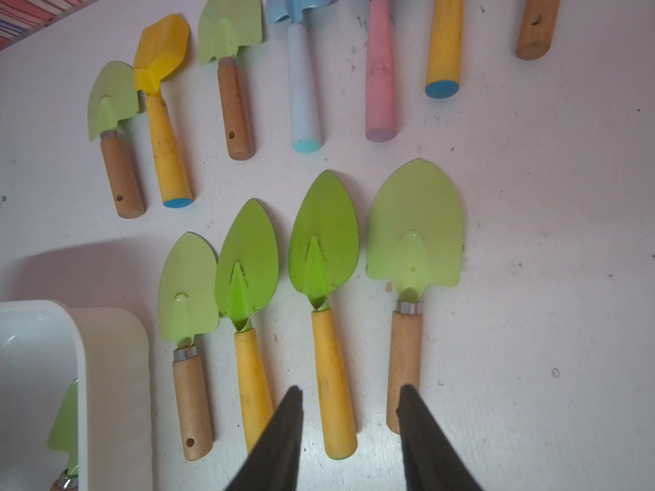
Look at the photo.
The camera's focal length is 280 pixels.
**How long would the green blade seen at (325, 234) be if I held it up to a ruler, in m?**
0.113 m or so.

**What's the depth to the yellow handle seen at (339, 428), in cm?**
About 20.5 cm.

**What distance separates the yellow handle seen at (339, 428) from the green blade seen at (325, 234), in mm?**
That's roughly 137 mm.

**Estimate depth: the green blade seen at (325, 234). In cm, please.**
Looks like 22.0 cm.

